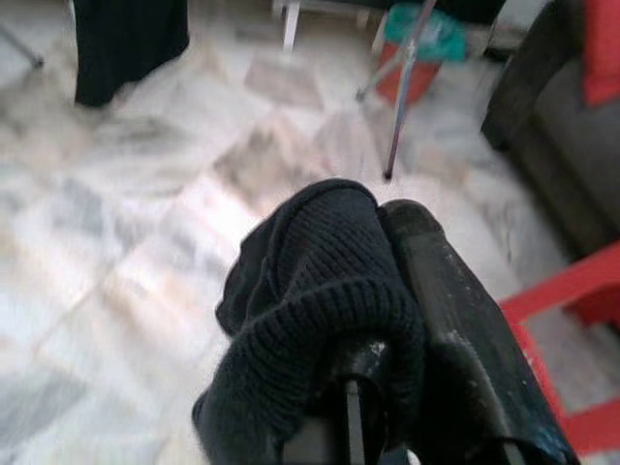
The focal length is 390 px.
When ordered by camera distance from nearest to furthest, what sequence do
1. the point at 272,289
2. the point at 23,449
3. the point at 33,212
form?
the point at 272,289, the point at 23,449, the point at 33,212

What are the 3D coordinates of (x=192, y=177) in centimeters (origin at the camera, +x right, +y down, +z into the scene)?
(-32.3, -12.9, 105.8)

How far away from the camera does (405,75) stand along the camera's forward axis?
1104 millimetres

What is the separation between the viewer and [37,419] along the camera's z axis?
693mm

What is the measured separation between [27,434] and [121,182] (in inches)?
22.35

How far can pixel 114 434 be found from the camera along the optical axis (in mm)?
702

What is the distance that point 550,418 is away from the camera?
2.60 inches

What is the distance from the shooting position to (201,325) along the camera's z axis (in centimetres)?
83.9

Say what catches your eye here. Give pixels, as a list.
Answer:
- black garment [311, 320]

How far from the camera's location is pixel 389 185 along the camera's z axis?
1208 millimetres

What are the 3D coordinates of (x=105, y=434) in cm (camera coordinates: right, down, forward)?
(-37.0, 37.3, 69.9)

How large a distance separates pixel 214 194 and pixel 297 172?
254 millimetres

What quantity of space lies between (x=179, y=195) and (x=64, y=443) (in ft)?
1.876

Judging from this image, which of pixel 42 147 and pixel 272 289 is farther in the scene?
pixel 42 147

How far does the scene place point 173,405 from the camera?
745 millimetres

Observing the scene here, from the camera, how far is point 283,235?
7.6 cm

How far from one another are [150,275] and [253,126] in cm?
57.9

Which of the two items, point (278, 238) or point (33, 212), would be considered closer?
point (278, 238)
